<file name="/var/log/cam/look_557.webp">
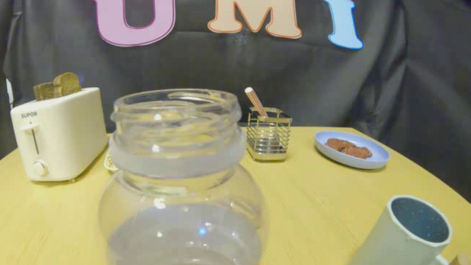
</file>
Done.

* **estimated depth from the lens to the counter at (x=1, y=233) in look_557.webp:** 16.5 cm.
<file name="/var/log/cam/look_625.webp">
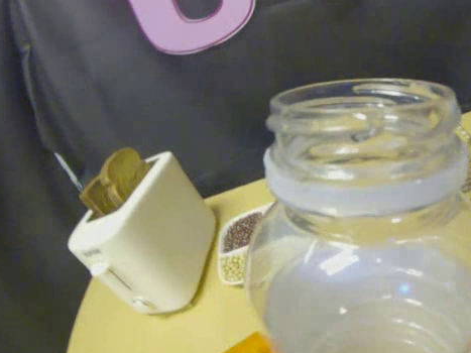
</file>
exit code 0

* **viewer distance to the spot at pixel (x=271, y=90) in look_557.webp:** 81.0 cm.
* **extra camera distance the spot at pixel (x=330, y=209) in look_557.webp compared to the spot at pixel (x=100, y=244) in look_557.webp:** 10.9 cm.
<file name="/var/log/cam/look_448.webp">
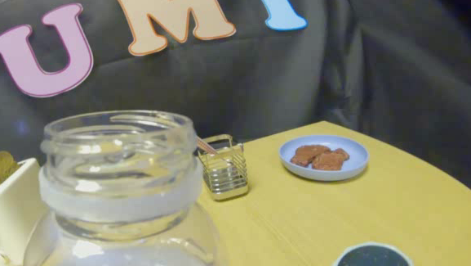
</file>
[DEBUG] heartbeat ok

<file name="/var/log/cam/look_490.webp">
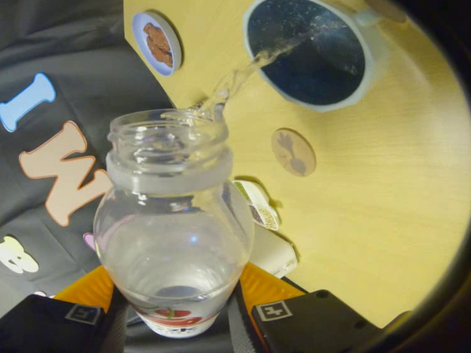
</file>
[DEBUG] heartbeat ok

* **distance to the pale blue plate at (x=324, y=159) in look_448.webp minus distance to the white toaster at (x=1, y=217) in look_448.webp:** 29.4 cm.
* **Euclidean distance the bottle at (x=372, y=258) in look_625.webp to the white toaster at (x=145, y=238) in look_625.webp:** 33.5 cm.
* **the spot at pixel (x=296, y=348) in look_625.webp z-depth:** 7.4 cm.
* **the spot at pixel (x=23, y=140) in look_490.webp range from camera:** 45.7 cm.
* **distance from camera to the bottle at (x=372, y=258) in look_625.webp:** 6.5 cm.
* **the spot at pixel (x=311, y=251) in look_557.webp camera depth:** 22.1 cm.
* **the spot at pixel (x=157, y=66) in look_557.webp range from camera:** 69.4 cm.
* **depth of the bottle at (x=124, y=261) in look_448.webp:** 5.8 cm.
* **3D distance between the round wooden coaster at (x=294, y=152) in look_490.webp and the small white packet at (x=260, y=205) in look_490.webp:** 19.8 cm.
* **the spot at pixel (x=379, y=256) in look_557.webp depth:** 14.4 cm.
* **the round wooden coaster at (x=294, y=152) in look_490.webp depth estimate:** 29.8 cm.
